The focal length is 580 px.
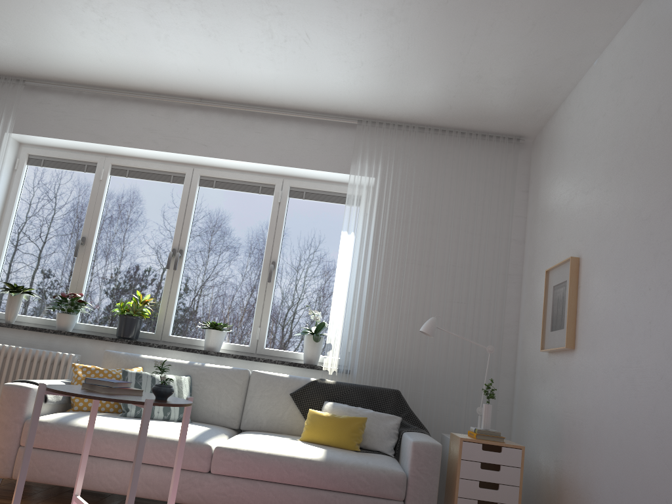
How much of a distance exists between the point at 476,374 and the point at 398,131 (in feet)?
6.40

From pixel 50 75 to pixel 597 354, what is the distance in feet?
14.6

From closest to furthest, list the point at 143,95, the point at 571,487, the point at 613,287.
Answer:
the point at 613,287, the point at 571,487, the point at 143,95

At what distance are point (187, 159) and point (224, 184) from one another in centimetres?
36

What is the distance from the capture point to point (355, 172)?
4538 mm

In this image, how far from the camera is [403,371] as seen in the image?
13.9ft

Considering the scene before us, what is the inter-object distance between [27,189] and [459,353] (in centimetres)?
377

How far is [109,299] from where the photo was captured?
4.70m

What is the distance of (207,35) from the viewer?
3.76m

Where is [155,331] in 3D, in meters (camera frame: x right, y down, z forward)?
(-1.43, 0.55, 4.61)

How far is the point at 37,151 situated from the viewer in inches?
194

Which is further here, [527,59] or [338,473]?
[527,59]

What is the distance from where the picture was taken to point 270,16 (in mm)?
3462

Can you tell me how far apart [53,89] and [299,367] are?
3054 mm

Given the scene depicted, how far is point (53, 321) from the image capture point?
463cm

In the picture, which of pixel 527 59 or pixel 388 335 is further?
pixel 388 335

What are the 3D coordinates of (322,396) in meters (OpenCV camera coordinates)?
(-0.09, 0.90, 3.90)

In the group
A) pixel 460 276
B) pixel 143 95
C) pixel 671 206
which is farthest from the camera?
pixel 143 95

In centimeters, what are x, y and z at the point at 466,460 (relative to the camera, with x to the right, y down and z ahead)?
(76, 116, 339)

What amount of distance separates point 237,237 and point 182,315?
77 cm

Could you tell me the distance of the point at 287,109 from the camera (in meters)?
4.67

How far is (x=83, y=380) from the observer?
364 centimetres
